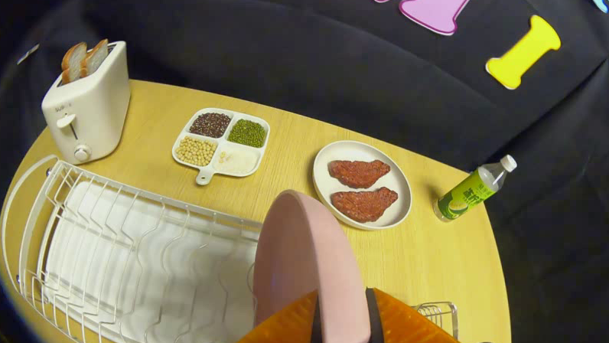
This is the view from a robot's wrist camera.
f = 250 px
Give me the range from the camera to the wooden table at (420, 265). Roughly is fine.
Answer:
I'd say 15 inches.
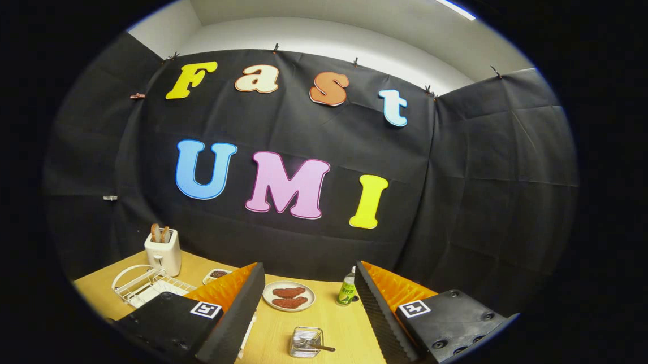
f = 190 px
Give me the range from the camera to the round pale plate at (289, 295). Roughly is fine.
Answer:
I'd say 22 inches.
